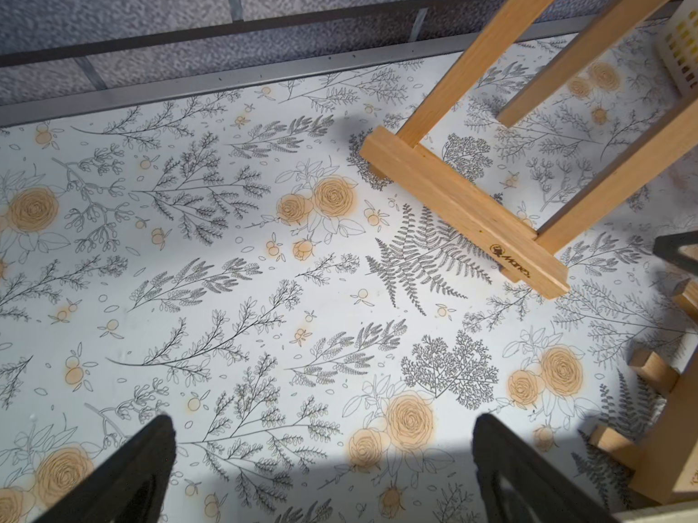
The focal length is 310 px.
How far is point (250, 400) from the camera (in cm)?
24.4
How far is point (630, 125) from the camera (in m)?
0.349
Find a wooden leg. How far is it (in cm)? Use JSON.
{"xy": [654, 157], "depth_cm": 18.5}
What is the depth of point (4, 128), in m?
0.278
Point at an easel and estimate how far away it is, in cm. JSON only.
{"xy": [523, 248], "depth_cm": 24.1}
